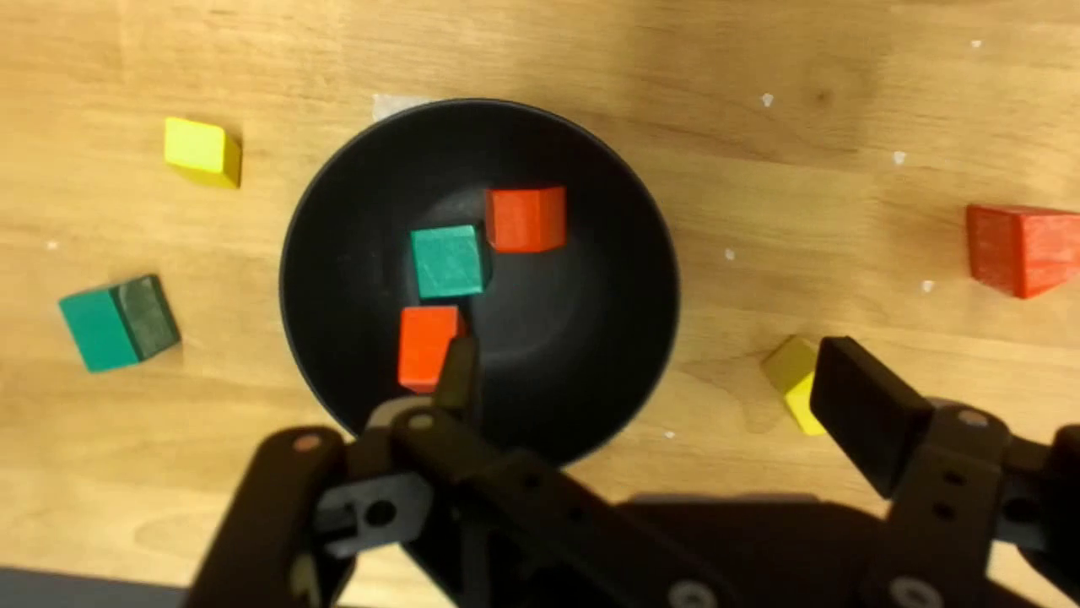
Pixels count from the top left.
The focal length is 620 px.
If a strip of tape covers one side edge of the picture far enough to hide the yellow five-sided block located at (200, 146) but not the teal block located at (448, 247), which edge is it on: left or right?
Left
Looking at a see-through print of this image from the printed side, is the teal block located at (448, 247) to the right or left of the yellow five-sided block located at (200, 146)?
Right
